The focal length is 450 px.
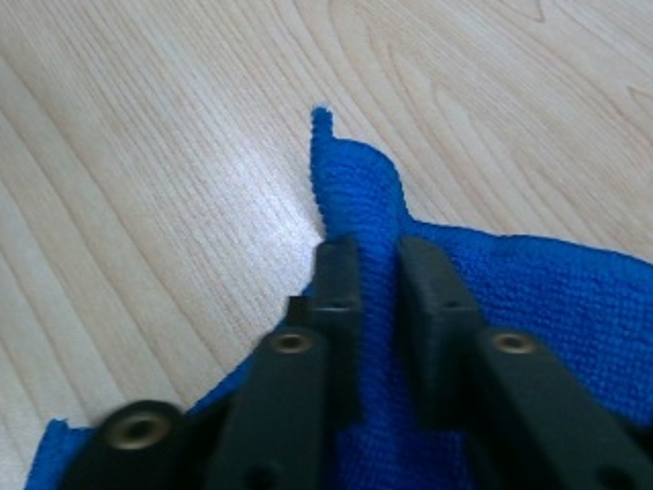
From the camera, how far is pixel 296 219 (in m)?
0.124

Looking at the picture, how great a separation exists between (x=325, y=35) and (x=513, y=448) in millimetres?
140

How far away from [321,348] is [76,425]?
0.074 metres

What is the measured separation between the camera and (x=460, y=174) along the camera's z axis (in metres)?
0.128

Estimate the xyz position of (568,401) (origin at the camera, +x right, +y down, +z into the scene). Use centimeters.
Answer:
(3.0, 1.9, 5.4)

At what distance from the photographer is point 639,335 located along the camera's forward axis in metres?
0.079

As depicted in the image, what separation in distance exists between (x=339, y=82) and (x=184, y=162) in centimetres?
5.5

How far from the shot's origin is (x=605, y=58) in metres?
0.145

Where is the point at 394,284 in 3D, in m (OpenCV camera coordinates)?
(0.013, 0.008, 0.087)

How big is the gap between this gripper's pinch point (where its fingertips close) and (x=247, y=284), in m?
0.032

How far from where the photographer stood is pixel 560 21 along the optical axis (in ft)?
0.499

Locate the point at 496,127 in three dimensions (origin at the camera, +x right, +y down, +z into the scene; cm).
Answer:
(5.2, -3.6, 13.5)

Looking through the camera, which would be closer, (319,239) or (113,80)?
(319,239)

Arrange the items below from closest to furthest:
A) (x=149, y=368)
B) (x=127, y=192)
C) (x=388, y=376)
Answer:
(x=388, y=376) < (x=149, y=368) < (x=127, y=192)

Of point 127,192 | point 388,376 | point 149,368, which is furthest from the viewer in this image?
point 127,192

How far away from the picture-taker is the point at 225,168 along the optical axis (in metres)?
0.132

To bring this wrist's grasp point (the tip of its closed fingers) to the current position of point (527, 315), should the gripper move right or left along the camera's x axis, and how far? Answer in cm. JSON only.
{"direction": "right", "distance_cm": 2.9}

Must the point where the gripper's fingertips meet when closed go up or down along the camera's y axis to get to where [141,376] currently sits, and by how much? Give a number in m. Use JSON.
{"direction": "down", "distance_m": 0.026}

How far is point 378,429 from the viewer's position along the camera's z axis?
7.9 cm

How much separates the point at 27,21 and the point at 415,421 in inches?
7.27

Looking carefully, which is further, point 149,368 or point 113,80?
point 113,80

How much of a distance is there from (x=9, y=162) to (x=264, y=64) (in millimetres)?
84

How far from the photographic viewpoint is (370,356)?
83mm

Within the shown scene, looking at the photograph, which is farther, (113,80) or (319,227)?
(113,80)

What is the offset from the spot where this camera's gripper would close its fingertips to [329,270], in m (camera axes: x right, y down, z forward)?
(-0.011, -0.002, -0.033)

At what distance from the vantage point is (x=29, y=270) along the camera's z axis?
0.121 meters

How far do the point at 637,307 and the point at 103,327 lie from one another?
11.9 cm
